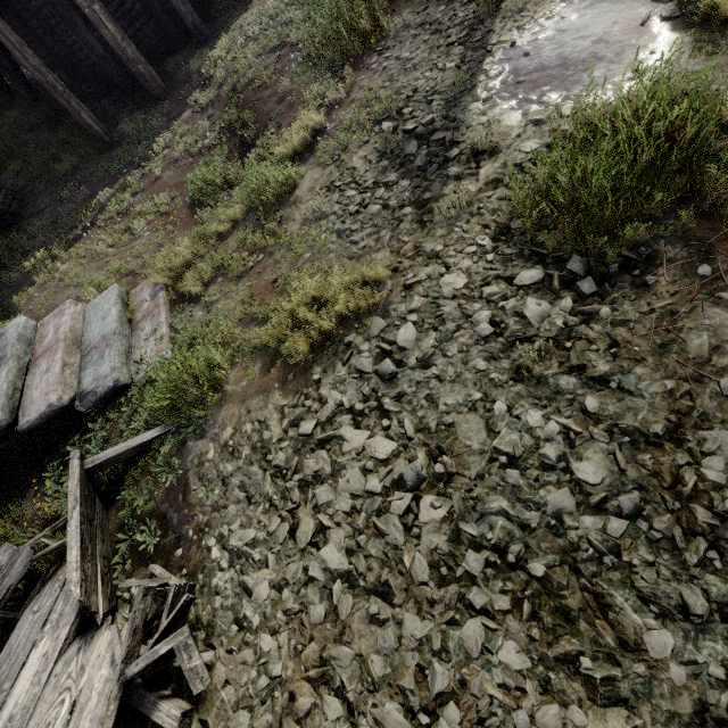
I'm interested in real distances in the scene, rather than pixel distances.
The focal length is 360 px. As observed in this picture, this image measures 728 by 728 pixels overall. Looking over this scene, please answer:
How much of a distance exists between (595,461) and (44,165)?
16975 mm

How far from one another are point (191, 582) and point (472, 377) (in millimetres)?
3204

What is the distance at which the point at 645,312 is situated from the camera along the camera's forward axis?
2.84m

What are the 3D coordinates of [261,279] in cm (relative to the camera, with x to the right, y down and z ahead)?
(-145, -119, 513)

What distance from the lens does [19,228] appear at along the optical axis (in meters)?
10.8

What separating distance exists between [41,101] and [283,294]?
16.2m

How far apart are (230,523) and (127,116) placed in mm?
14360

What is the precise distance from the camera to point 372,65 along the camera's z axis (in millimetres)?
6520

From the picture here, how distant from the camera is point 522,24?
5.17 m

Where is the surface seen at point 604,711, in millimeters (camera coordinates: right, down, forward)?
(1340, 1935, 2027)

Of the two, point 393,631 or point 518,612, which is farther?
point 393,631

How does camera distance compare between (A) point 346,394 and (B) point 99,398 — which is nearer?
(A) point 346,394

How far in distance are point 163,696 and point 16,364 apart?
5.24m

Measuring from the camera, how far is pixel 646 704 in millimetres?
1976

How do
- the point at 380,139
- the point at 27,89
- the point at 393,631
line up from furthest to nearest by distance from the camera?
the point at 27,89, the point at 380,139, the point at 393,631

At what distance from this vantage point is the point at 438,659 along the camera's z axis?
2436 mm

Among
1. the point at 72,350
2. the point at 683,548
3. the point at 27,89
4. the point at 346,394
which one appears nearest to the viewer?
the point at 683,548

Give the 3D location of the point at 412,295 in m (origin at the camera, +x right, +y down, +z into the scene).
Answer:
(0.51, -0.73, 3.87)

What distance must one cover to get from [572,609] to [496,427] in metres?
1.24

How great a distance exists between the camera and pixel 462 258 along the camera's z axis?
380 cm

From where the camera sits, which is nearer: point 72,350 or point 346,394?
point 346,394

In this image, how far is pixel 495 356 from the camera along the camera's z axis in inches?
126

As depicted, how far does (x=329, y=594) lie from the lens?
9.53 ft
